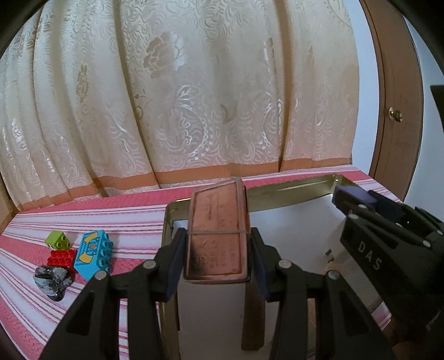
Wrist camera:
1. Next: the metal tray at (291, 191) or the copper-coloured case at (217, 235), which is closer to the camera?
the copper-coloured case
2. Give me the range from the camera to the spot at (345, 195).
12.1 cm
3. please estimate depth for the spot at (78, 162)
27.4 cm
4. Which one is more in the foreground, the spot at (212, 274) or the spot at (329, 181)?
the spot at (212, 274)
